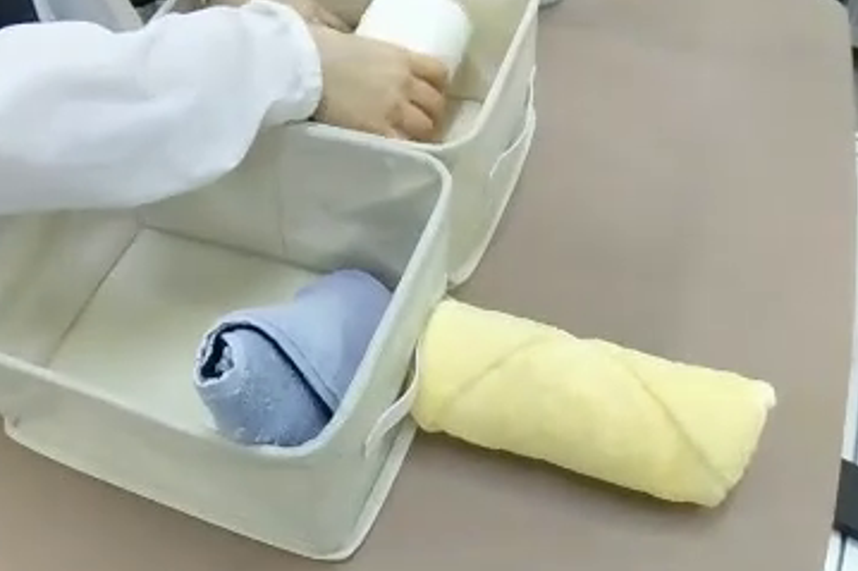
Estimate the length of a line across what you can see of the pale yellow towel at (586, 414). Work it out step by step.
Real size: about 8.0 cm
Opposite edges: (572, 469), (605, 342)
Size in pixels = sqrt((605 - 572)^2 + (469 - 342)^2) = 131 px
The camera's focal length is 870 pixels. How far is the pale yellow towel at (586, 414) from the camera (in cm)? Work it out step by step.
Depth = focal length * real size / size in pixels = 870 * 8.0 / 131 = 53.1 cm
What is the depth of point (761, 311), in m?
0.590
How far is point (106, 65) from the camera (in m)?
0.432
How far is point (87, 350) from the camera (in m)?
0.633
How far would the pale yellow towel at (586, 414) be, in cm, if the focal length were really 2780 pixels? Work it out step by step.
Depth = focal length * real size / size in pixels = 2780 * 8.0 / 131 = 169.8 cm
